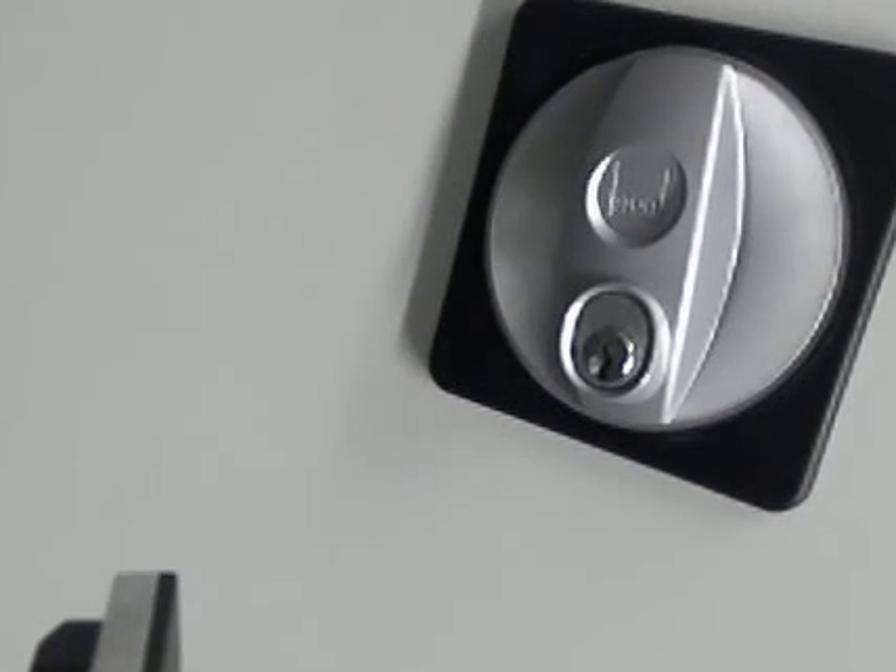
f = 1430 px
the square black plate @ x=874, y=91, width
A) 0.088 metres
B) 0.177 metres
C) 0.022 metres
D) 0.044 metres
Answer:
A)
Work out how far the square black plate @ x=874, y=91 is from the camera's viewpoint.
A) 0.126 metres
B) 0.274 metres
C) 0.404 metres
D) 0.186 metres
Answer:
B)
